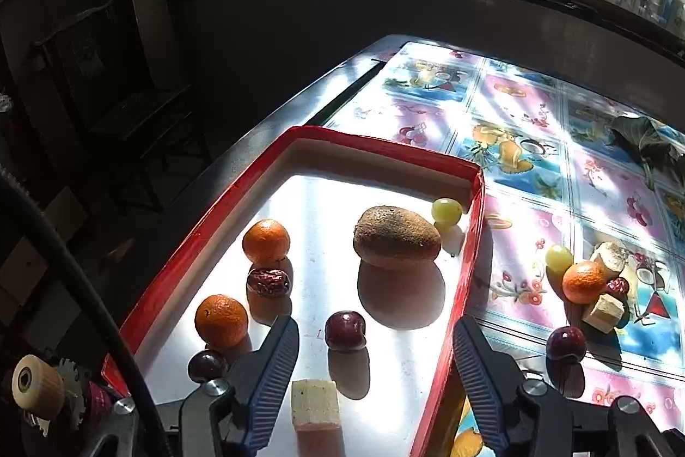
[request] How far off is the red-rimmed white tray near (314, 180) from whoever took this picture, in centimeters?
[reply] approximately 32.0cm
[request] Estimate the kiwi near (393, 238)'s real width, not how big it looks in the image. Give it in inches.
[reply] approximately 2.4in
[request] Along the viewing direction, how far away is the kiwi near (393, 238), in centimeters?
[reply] approximately 22.8cm
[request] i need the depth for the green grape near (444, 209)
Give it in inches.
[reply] approximately 10.7in
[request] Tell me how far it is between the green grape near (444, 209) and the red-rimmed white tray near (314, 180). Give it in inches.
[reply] approximately 5.1in
